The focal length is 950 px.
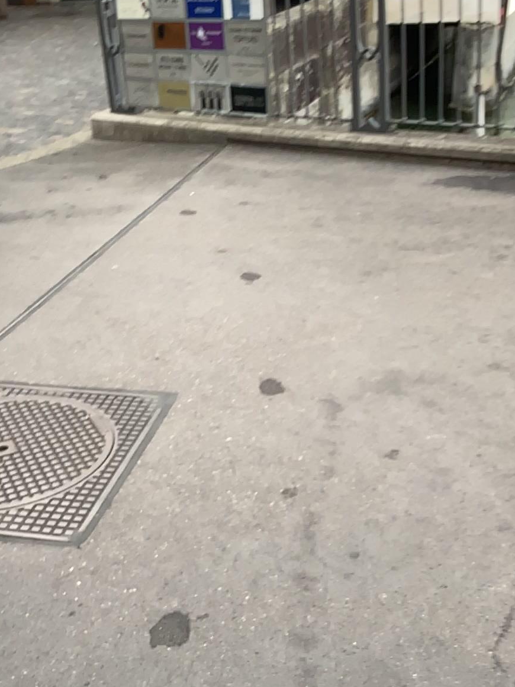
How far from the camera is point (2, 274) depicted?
4.22m

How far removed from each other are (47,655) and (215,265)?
7.97 ft

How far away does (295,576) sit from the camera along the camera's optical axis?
2.17 m

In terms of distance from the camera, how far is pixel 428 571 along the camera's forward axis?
2157 millimetres

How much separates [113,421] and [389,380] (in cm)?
88

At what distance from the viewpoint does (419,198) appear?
4918 mm

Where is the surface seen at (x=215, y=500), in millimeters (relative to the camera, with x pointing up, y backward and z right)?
(-410, -2471, -109)

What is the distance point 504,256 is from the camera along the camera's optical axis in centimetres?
405

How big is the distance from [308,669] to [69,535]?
2.49 feet

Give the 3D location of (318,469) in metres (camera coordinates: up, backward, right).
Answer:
(-0.34, -2.58, 0.16)

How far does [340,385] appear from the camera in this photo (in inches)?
120

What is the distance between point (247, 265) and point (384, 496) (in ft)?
6.15

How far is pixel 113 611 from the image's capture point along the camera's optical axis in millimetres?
2084

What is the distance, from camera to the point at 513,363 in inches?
123

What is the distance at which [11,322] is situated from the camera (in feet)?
12.1

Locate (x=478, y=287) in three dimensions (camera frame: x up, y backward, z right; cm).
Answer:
(22, -375, 86)
